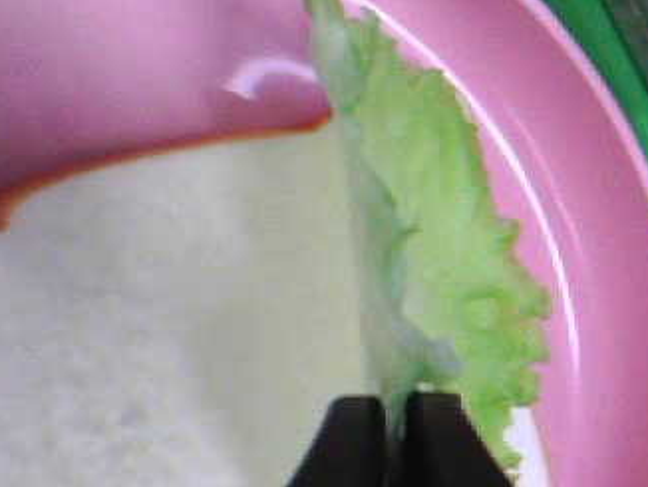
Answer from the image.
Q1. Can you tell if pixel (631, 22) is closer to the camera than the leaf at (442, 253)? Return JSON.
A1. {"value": false}

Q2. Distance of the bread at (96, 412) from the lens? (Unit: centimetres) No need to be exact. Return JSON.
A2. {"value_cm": 17}

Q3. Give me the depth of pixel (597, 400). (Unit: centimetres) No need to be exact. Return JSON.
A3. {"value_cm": 23}

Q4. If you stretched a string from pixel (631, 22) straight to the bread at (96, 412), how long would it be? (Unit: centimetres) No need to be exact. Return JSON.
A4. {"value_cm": 17}

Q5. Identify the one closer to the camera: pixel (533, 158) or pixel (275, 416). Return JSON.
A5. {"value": "pixel (275, 416)"}

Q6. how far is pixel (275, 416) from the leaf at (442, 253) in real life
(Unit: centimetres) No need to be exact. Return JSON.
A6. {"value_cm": 4}

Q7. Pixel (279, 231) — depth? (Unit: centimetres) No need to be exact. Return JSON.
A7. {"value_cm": 18}

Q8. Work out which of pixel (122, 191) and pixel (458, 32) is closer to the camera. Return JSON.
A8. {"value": "pixel (122, 191)"}

